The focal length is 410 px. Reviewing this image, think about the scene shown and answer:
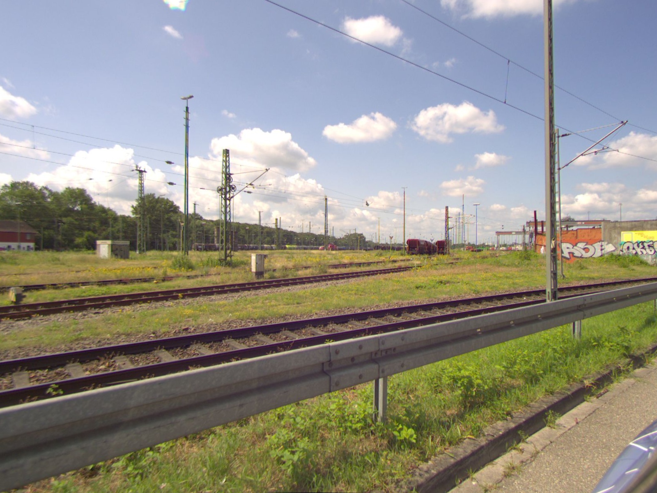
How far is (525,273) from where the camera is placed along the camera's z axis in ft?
77.0

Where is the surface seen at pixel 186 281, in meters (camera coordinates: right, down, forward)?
(-6.89, 1.63, 19.53)

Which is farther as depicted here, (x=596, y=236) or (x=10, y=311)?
(x=596, y=236)

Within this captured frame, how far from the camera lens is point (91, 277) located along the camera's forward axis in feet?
68.9

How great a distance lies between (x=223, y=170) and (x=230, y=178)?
1.15 meters

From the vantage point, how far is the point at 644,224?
36.7 m

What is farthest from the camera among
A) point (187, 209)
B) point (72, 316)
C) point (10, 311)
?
point (187, 209)

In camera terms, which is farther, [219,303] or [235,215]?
[235,215]

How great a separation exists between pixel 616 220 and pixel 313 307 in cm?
3859

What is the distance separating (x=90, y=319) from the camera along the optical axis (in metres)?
9.31

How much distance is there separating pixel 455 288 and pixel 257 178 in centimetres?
1870

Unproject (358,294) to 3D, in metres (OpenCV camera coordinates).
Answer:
(1.03, 1.58, 14.09)

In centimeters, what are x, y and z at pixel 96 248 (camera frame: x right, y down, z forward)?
(-2919, 27, 5031)

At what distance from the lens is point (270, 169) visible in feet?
96.9

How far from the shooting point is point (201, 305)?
36.7 feet

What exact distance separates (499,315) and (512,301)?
12.8ft

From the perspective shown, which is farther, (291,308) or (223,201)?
(223,201)

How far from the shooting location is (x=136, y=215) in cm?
5681

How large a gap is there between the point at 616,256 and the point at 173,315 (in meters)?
41.4

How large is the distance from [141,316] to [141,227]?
52.3 metres

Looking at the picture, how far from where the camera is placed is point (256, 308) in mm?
10837

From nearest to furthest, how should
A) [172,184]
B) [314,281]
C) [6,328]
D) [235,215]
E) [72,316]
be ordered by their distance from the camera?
[6,328], [72,316], [314,281], [172,184], [235,215]

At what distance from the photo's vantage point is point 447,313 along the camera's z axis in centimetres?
1112
